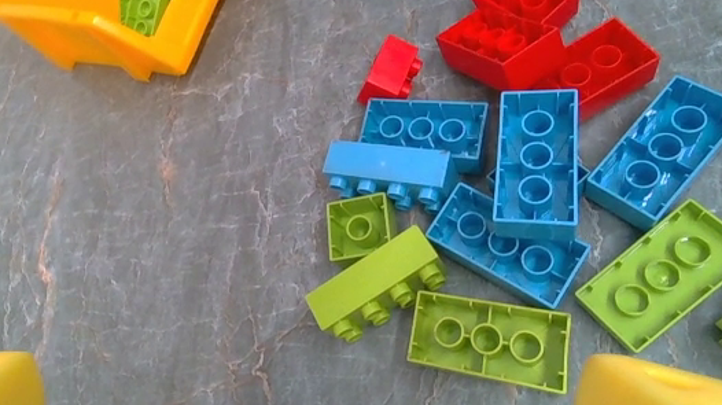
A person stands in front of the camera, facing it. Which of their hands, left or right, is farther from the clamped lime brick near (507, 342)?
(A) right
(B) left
(A)
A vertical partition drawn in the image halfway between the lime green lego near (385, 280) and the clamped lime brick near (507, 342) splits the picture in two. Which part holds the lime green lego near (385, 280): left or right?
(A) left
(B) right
(A)
